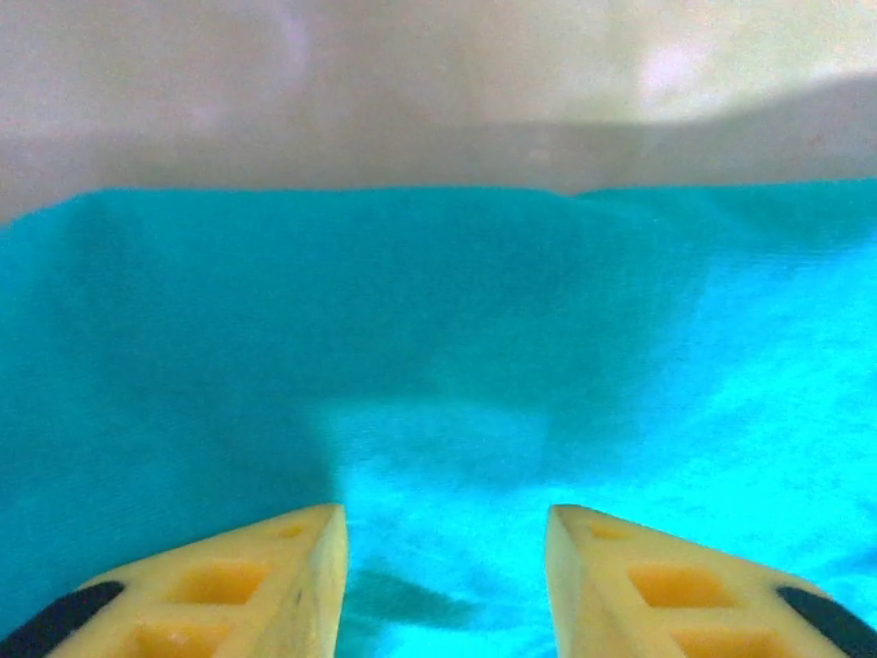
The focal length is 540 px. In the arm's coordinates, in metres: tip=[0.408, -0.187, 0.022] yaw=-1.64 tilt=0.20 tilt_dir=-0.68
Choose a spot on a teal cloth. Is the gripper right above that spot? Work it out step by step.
Teal cloth: at (440, 362)
Spot straight below the gripper: (444, 497)
Offset right in the picture ≈ -0.002 m
Offset up in the picture ≈ 0.027 m
Picture right, in the arm's axes = (cos(yaw), sin(yaw)) = (cos(-1.64), sin(-1.64)) = (-0.069, -0.998)
Picture up, in the arm's axes = (-sin(yaw), cos(yaw)) = (0.998, -0.069)
Move = offset right · picture right + offset up · picture up = -0.002 · (-0.069, -0.998) + 0.027 · (0.998, -0.069) = (0.027, 0.000) m
Target = tip + move = (0.408, -0.187) + (0.027, 0.000) = (0.435, -0.187) m
Distance to move = √(0.027² + 0.000²) = 0.027 m
Lined up (within 0.02 m)? 0.027 ≥ 0.02, so no
